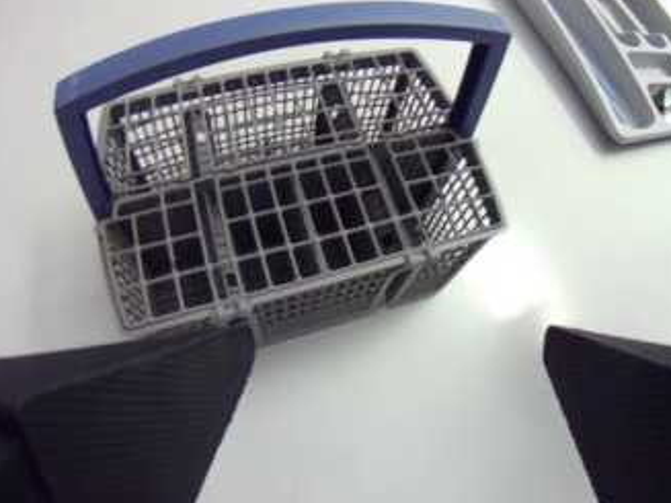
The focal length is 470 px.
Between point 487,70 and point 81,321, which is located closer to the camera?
point 487,70

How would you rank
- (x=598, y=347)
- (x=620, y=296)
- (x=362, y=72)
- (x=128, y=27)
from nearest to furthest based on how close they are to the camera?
(x=598, y=347)
(x=362, y=72)
(x=620, y=296)
(x=128, y=27)

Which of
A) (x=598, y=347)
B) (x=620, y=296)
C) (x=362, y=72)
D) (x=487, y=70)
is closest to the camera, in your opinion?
(x=598, y=347)

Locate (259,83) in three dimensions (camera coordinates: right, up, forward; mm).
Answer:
(-52, 108, 286)

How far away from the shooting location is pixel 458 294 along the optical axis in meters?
0.361

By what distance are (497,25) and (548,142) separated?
0.280m

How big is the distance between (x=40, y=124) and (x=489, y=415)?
48.6 centimetres

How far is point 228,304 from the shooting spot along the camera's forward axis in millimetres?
225

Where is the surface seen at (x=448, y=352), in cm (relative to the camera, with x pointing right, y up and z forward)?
(8.4, -7.8, 34.2)

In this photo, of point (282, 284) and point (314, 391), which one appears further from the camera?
point (314, 391)

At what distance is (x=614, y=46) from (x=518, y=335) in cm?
39.4

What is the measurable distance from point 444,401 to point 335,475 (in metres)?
0.097

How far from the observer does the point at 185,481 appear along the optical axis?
0.280ft

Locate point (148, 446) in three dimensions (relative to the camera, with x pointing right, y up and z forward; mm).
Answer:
(-34, -35, 74)

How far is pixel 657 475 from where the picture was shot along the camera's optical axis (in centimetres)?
6.0

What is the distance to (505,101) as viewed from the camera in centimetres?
45.1

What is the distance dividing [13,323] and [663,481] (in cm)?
41.1

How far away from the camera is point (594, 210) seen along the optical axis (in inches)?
16.02

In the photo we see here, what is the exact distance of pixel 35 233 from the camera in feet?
1.133

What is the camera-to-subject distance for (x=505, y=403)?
0.329 metres

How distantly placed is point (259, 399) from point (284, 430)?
0.091ft

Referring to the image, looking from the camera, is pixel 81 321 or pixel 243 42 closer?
pixel 243 42

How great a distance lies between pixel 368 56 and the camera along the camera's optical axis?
0.974 feet
